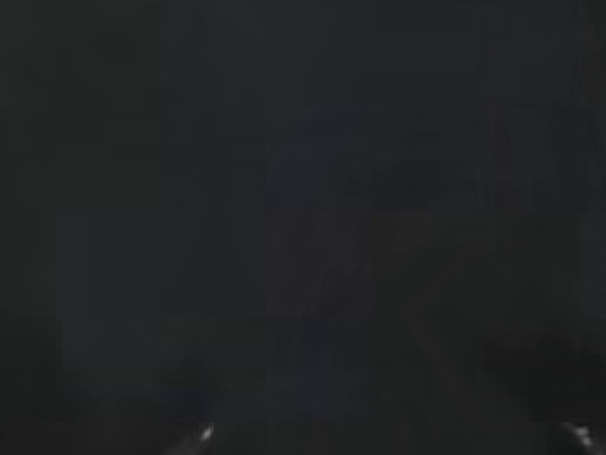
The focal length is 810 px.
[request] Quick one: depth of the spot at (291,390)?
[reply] The spot at (291,390) sits about 333 millimetres away.
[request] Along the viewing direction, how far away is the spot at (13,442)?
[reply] Roughly 325 millimetres from the viewpoint.
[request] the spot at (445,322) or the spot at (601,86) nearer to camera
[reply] The spot at (445,322), it seems.
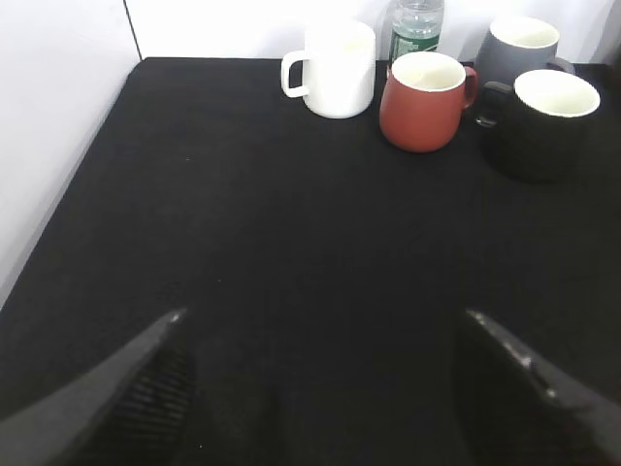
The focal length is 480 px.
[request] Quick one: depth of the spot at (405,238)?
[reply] The spot at (405,238) sits about 438 millimetres away.
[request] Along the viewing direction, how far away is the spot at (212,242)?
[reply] Roughly 435 millimetres from the viewpoint.
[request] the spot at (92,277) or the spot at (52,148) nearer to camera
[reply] The spot at (92,277), it seems.
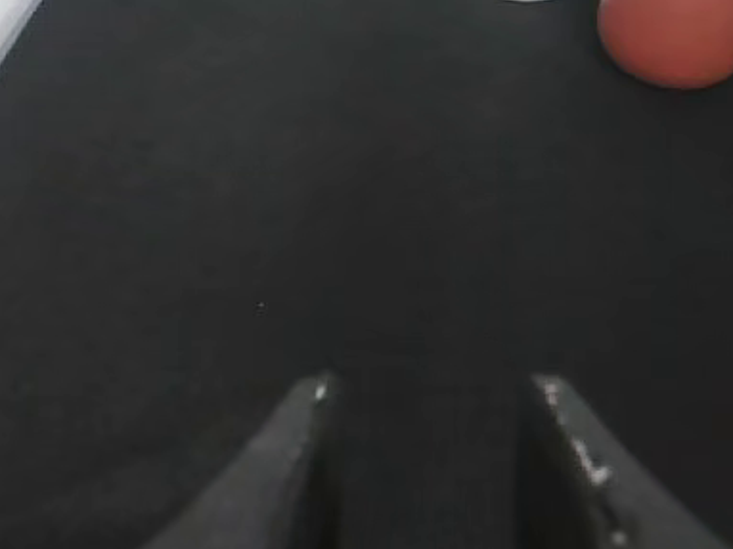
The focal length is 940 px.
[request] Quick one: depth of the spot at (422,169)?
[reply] The spot at (422,169) sits about 465 millimetres away.
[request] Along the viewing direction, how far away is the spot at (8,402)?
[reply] Roughly 380 millimetres from the viewpoint.
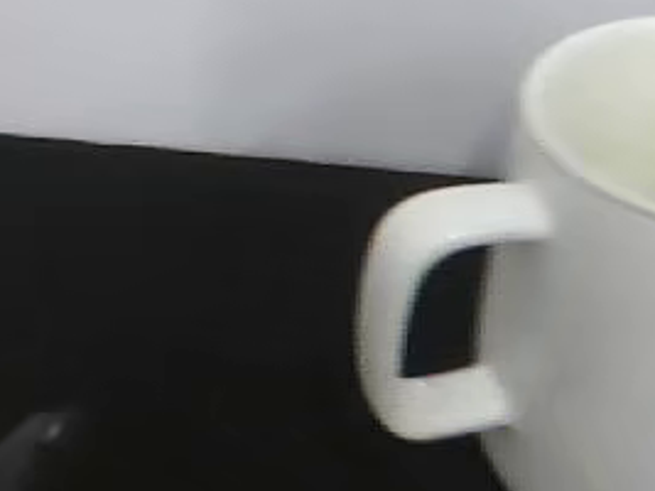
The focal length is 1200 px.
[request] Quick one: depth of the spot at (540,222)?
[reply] The spot at (540,222) sits about 220 millimetres away.
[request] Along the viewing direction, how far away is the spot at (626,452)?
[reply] Roughly 220 millimetres from the viewpoint.
